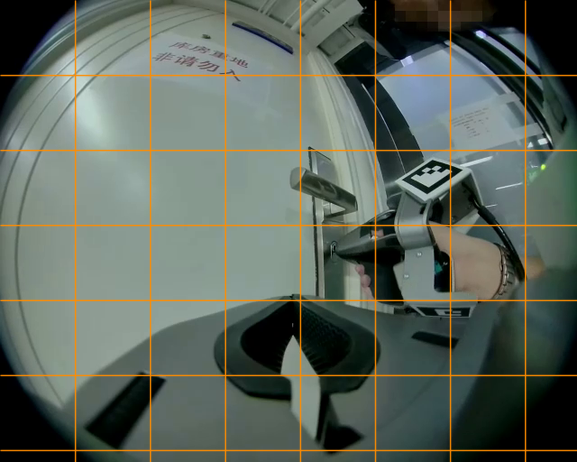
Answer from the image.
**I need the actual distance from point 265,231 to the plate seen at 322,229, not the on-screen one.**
11.6 cm.

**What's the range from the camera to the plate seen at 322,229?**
26.1 cm.

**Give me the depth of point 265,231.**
20.1 cm.

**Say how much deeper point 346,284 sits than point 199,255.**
13.4 cm.

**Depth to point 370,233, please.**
15.3 cm.

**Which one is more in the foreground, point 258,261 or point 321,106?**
Point 258,261.

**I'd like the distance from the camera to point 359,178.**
34.5 cm.

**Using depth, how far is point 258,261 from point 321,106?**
55.3 cm.

